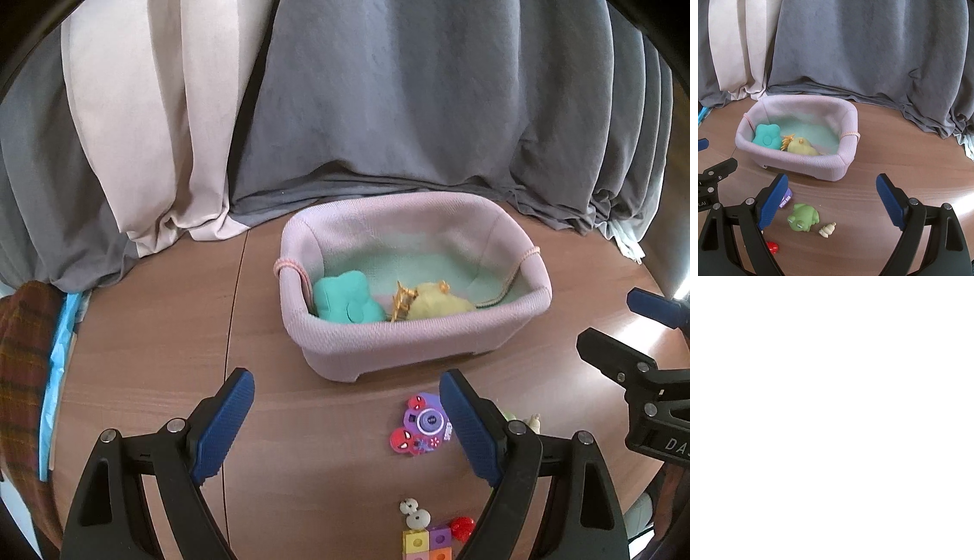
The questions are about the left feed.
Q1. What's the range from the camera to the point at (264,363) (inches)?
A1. 10.6 in

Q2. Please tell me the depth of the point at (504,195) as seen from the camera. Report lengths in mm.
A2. 457 mm

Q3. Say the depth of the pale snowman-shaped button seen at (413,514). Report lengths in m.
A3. 0.158 m

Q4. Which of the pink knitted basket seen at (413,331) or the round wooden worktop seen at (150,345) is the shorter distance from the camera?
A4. the pink knitted basket

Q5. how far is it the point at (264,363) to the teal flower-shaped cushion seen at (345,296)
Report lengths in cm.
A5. 11.9 cm

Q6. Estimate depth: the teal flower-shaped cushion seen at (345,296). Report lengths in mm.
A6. 234 mm

